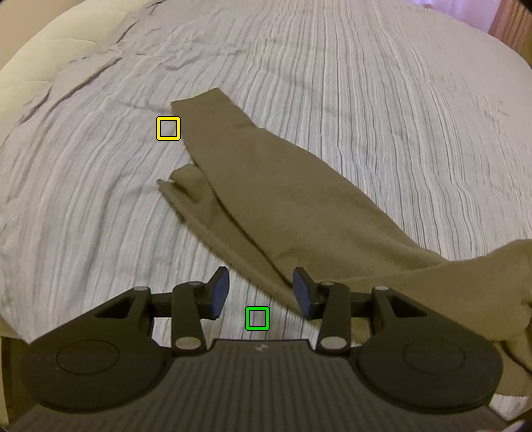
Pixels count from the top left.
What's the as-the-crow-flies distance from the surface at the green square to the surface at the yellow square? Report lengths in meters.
0.312
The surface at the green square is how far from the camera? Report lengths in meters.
0.251
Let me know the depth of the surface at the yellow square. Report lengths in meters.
0.371
